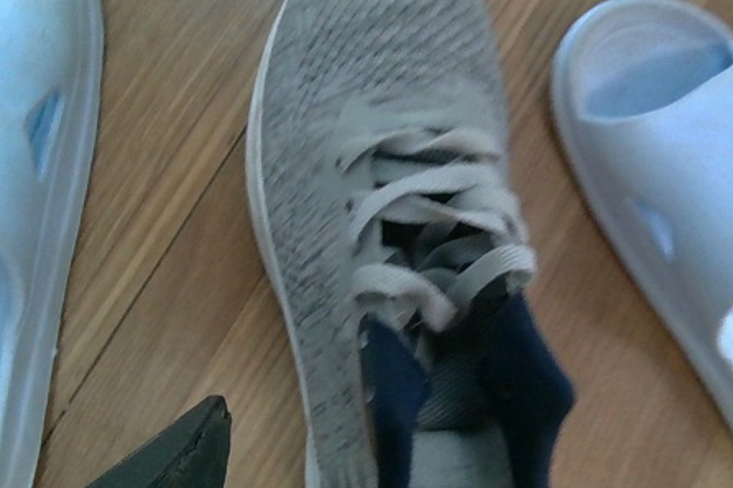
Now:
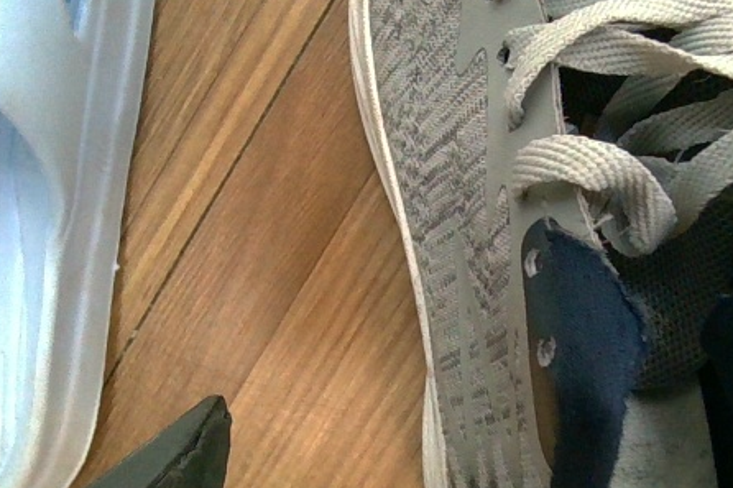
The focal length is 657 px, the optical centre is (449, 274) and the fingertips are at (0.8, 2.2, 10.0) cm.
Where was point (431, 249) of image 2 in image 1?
[306, 331]
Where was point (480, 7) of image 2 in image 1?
[335, 174]
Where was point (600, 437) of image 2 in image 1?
[398, 440]
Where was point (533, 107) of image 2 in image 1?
[364, 243]
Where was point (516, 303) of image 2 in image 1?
[355, 365]
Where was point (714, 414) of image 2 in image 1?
[508, 441]
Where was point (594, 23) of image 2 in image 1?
[400, 192]
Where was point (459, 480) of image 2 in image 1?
out of view
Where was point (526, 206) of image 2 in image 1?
[360, 304]
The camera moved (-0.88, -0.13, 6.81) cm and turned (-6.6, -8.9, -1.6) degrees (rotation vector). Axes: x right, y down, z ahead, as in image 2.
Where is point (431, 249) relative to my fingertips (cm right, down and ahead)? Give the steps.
Match in image 1: (306, 331)
Lens distortion: small
Corrected for the turn = (306, 331) rotated by (6.6, 8.9, 1.6) degrees = (410, 252)
Disparity in x = 410 - 431 = -21 px
Pixels from centre = 410 - 449 = -39 px
Depth = (focal length * move right - pixels from centre * move ahead) / disparity = (657 * (-0.88) - (-39) * 6.81) / (-21) = (-578.16 - (-265.59)) / (-21) = -312.57 / (-21) = 14.9 cm
Right of the camera = (x - centre x) * depth / focal length = (431 - 449) * 14.9 / 657 = -0.4 cm
Down from the camera = (y - centre y) * depth / focal length = (249 - 274) * 14.9 / 657 = -0.6 cm
Offset = (right, down, depth) - fingertips = (-0.4, -0.6, 14.9) - (0.8, 2.2, 10.0) = (-1.2, -2.8, 4.9) cm
Between the fingers? no
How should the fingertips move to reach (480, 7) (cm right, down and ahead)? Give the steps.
Match in image 1: (335, 174)
Lens distortion: small
Corrected for the turn = (335, 174) rotated by (6.6, 8.9, 1.6) degrees = (441, 95)
Disparity in y = 95 - 7 = 88 px
Pixels from centre = 95 - 274 = -179 px
Depth = (focal length * move down - pixels from centre * move ahead) / disparity = (657 * (-0.13) - (-179) * 6.81) / 88 = (-85.41 - (-1218.99)) / 88 = 1133.58 / 88 = 12.9 cm
Right of the camera = (x - centre x) * depth / focal length = (480 - 449) * 12.9 / 657 = 0.6 cm
Down from the camera = (y - centre y) * depth / focal length = (7 - 274) * 12.9 / 657 = -5.2 cm
Offset = (right, down, depth) - fingertips = (0.6, -5.2, 12.9) - (0.8, 2.2, 10.0) = (-0.2, -7.4, 2.9) cm
Between the fingers? no
